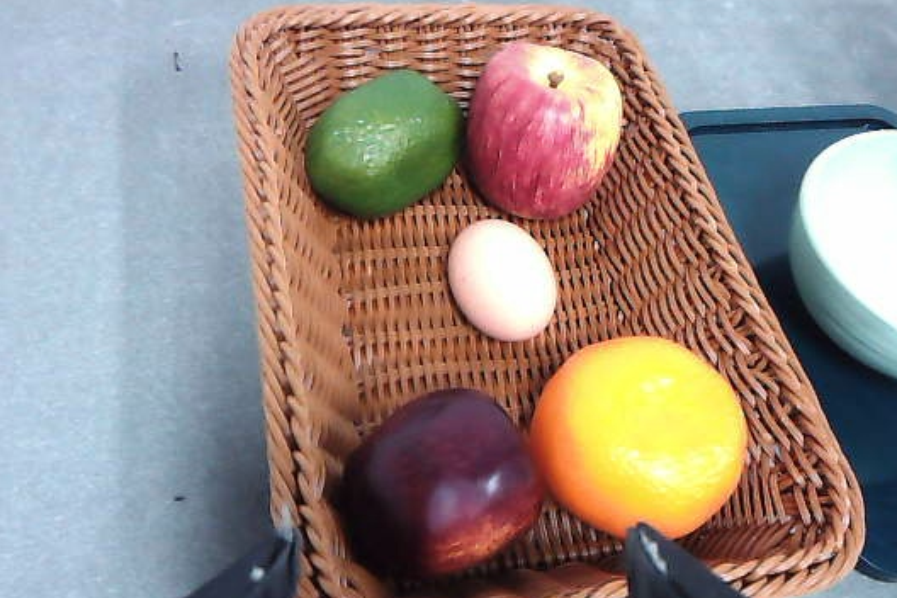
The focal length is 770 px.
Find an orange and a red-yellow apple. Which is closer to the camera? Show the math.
Orange: pixel (639, 428), depth ≈ 26.4 cm
Red-yellow apple: pixel (544, 119), depth ≈ 32.8 cm
Compare the depths: 26.4 < 32.8
Closer: orange
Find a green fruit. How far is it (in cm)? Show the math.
Position in the image: (383, 148)
Endpoints: (312, 181), (458, 108)
Span in pixels = √((458 − 312)² + (181 − 108)²) = 163 px
Actual span ≈ 7.5 cm
Depth = focal length × actual span / span in pixels = 770 × 7.5 / 163 = 35.4 cm
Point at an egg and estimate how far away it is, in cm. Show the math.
Position in the image: (503, 284)
Endpoints: (458, 236), (546, 324)
Span in pixels = √((546 − 458)² + (324 − 236)²) = 124 px
Actual span ≈ 5.4 cm
Depth = focal length × actual span / span in pixels = 770 × 5.4 / 124 = 33.5 cm
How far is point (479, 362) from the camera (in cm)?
33.8
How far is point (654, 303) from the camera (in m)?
0.347
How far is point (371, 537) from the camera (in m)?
0.255
